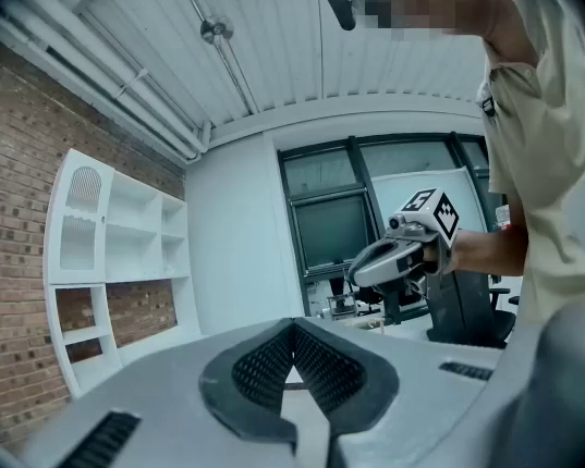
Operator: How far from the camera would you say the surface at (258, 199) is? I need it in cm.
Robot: The camera is 157.3 cm from the surface at (258, 199).
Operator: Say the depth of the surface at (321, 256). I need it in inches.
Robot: The surface at (321, 256) sits about 72.0 in away.
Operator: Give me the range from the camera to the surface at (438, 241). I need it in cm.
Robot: Close to 17.7 cm.
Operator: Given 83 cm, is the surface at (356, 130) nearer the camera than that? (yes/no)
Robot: no
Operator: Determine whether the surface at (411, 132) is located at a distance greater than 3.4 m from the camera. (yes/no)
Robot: no
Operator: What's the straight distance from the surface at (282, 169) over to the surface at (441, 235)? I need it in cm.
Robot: Roughly 192.8 cm in a straight line.
